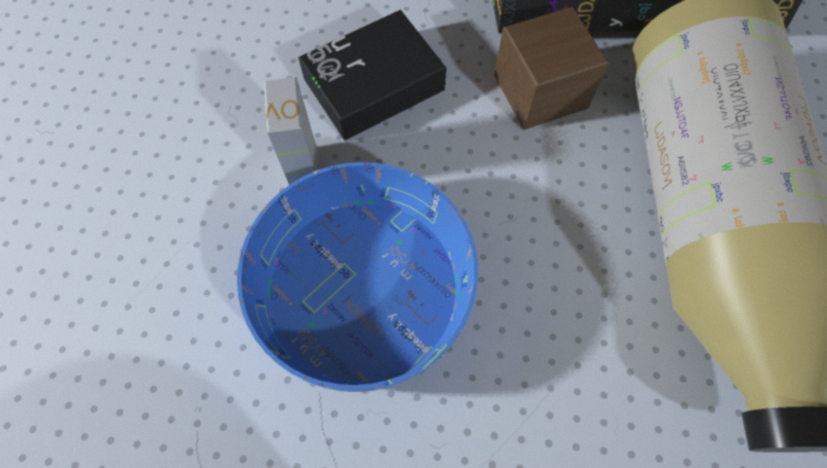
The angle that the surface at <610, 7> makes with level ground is 75°.
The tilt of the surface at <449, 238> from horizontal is 70°.
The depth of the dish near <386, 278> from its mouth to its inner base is 2.6 cm.
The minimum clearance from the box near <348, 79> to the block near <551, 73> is 2.8 cm.
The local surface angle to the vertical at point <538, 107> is 0°.
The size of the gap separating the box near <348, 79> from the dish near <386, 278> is 3.0 cm.
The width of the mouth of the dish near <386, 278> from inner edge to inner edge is 9.4 cm.
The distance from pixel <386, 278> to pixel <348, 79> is 10.0 cm.
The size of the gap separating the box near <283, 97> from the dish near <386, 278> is 0.5 cm.
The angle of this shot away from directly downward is 23°.
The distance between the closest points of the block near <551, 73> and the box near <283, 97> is 10.0 cm.
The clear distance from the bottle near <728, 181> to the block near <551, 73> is 1.5 cm.
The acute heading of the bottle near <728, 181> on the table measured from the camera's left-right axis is 89°.
